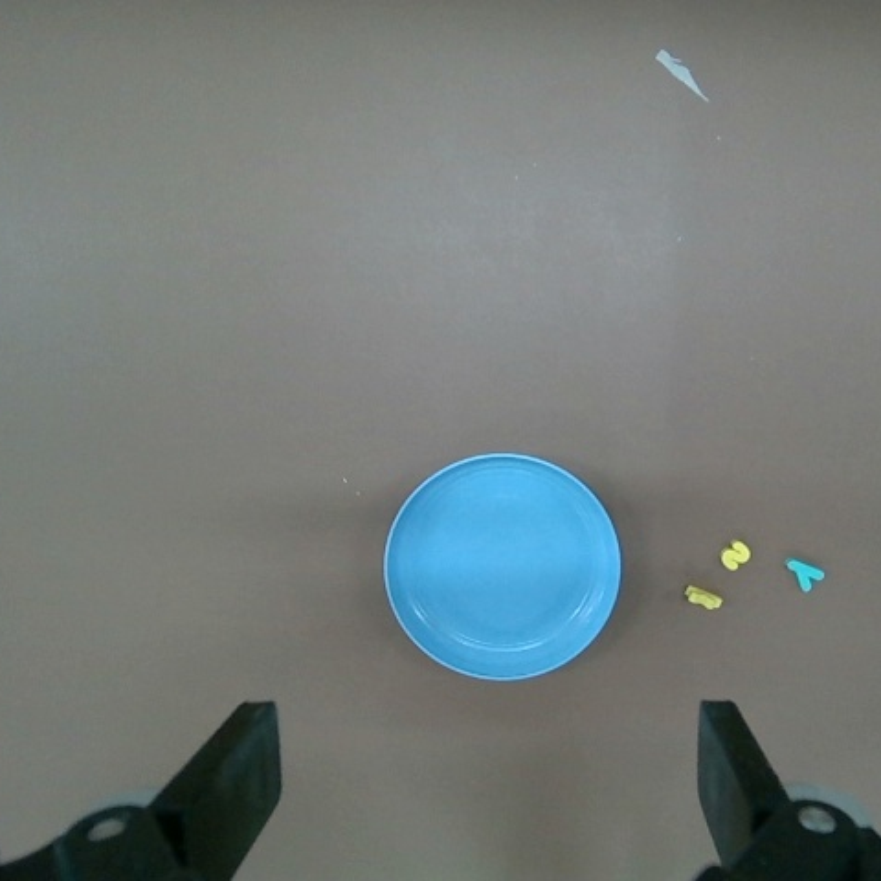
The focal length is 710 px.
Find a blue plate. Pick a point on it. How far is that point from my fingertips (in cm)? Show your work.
Where the fingertips would meet: at (491, 717), depth ≈ 16.4 cm
Blue plate: at (503, 551), depth ≈ 61.6 cm
Forward = object depth - fingertip depth = 61.6 - 16.4 = 45.2 cm
Right of the fingertips ≈ -1.8 cm
Down from the fingertips ≈ 2.7 cm
Straight-line distance = sqrt(forward^2 + right^2 + down^2) = sqrt(45.2^2 + (-1.8)^2 + 2.7^2) = 45.3 cm
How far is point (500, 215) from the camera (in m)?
0.58
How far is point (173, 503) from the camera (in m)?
0.61
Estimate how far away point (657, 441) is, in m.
0.61
